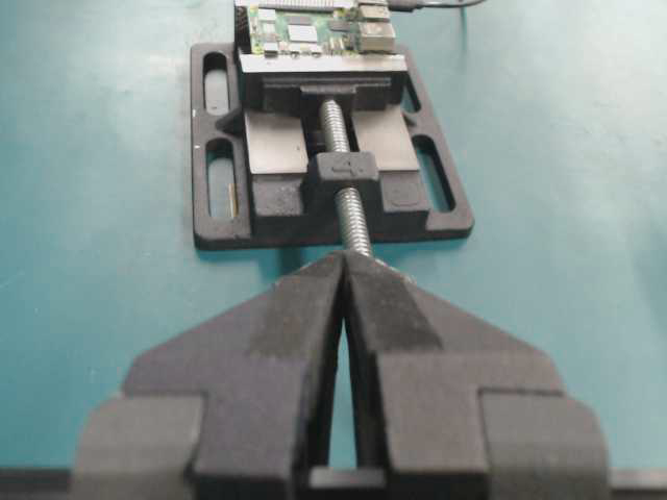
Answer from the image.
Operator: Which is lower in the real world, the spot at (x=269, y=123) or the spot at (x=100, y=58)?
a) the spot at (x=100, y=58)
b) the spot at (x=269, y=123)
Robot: a
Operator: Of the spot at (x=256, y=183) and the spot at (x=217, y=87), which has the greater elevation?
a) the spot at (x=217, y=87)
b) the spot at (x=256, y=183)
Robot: b
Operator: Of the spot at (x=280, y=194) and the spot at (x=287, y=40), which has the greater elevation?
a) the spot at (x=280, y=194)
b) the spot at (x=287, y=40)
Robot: b
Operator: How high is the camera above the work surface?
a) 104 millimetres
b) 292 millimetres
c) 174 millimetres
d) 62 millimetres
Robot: b
